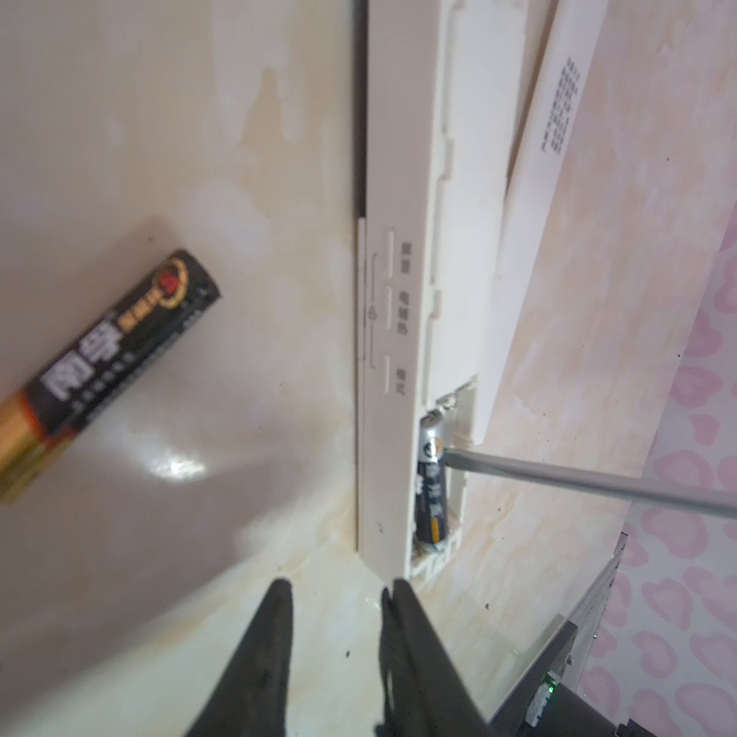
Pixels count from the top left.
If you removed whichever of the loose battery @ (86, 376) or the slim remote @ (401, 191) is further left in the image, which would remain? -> The slim remote.
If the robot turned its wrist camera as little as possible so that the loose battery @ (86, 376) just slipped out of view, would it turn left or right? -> Right.
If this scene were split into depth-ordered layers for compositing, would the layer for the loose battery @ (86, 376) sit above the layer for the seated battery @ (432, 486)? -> Yes.
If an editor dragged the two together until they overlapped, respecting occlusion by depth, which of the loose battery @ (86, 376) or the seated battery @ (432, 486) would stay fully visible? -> The loose battery.
